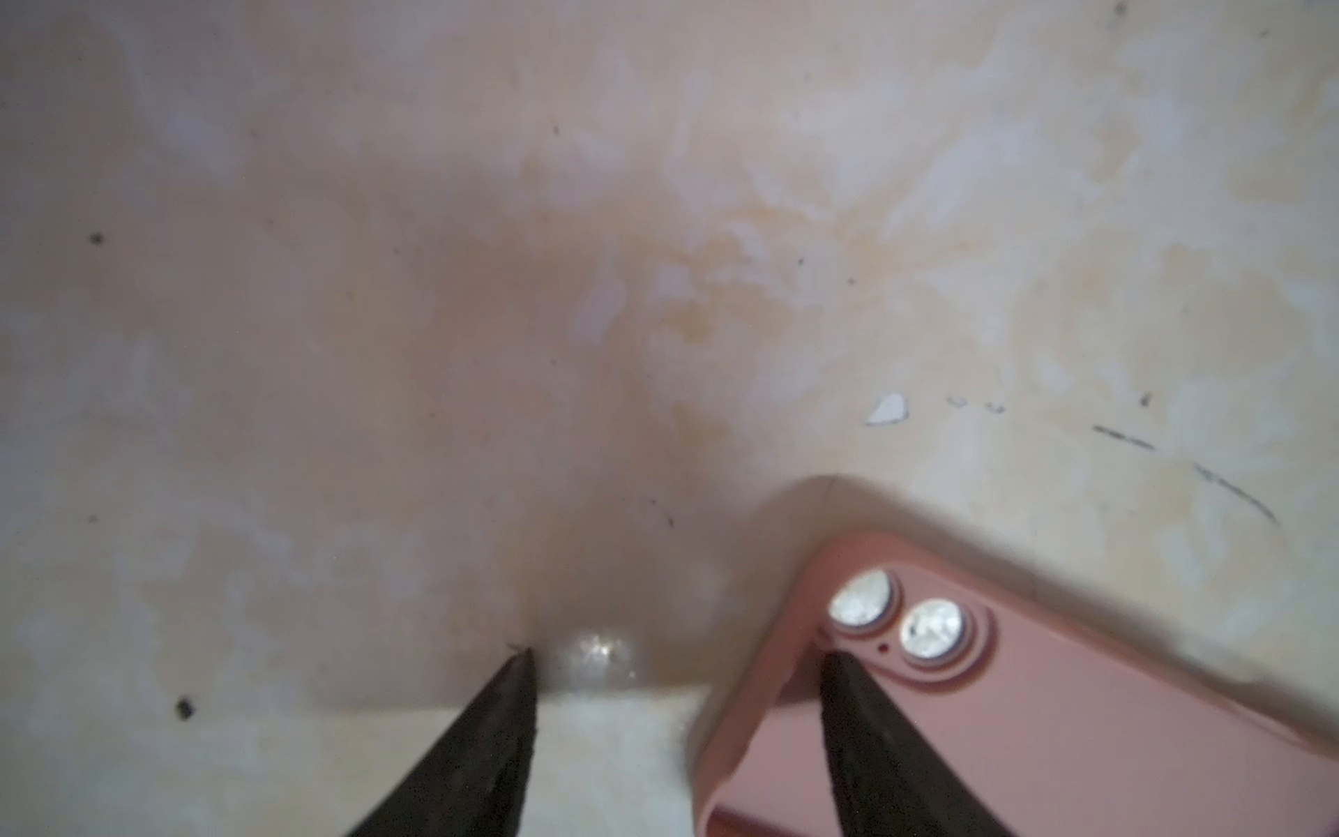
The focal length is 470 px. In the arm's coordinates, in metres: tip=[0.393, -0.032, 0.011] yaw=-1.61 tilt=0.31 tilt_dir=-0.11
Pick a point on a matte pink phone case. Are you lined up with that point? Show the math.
Matte pink phone case: at (1085, 739)
Going straight down, the gripper lands at: (675, 669)
Offset right in the image ≈ 0.091 m
Offset up in the image ≈ -0.018 m
Image right, in the arm's axes = (cos(yaw), sin(yaw)) = (cos(-1.61), sin(-1.61)) = (-0.039, -0.999)
Image up, in the arm's axes = (-sin(yaw), cos(yaw)) = (0.999, -0.039)
Move = offset right × image right + offset up × image up = 0.091 × (-0.039, -0.999) + (-0.018) × (0.999, -0.039) = (-0.022, -0.090) m
Goal = tip + move = (0.393, -0.032) + (-0.022, -0.090) = (0.371, -0.122) m
Distance to move = √((-0.022)² + (-0.090)²) = 0.093 m
Lined up (within 0.02 m)? 0.093 ≥ 0.02, so no
